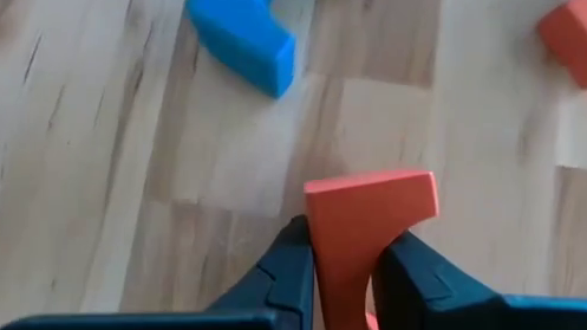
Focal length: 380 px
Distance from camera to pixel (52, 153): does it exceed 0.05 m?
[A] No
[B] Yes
[B] Yes
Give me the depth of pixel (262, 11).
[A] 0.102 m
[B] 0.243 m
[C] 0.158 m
[A] 0.102 m
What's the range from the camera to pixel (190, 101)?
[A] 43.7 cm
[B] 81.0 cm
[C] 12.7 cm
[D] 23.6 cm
[C] 12.7 cm
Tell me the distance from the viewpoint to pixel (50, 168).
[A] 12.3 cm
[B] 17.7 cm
[A] 12.3 cm
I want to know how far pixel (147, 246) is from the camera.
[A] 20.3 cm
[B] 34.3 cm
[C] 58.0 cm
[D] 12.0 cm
[D] 12.0 cm
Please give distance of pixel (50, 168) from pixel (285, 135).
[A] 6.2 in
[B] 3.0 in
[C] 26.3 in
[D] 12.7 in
[B] 3.0 in
